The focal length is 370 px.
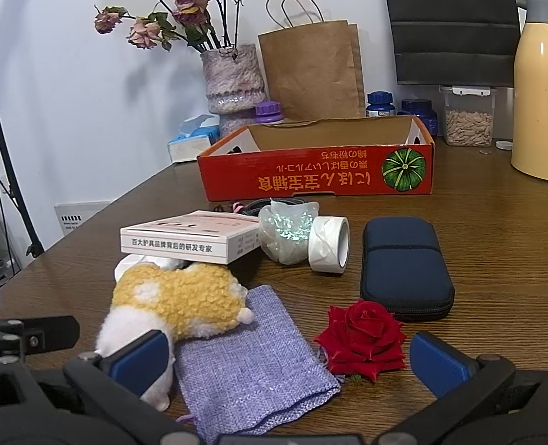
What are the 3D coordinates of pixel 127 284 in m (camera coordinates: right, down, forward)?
(-0.110, 0.046, 0.260)

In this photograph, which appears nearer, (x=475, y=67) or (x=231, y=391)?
(x=231, y=391)

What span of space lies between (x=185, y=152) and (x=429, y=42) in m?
0.575

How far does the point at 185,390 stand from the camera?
0.226 meters

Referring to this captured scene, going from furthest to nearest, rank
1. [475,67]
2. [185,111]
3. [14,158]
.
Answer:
[14,158]
[185,111]
[475,67]

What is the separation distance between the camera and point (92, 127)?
3.603 feet

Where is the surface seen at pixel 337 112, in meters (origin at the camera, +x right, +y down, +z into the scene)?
(0.132, -0.235, 0.758)

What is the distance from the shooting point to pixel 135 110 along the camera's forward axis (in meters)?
1.019

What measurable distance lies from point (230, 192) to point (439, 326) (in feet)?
1.214

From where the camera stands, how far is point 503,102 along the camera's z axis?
68.3cm

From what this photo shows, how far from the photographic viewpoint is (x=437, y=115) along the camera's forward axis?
731 millimetres

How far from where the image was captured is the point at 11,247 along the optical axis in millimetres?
1557

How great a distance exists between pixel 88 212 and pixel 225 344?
1.200 m

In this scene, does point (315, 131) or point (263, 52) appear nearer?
point (315, 131)

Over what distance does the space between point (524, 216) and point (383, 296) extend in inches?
10.39

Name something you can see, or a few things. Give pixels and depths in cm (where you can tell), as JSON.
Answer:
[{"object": "red rose", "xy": [362, 343], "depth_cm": 21.8}, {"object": "dark blue case", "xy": [407, 271], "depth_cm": 28.0}, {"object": "purple pouch", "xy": [250, 365], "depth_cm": 24.1}, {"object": "clear iridescent cup", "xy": [287, 231]}]

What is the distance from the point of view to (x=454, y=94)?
2.077 feet

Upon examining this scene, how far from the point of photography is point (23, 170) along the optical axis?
1.314 metres
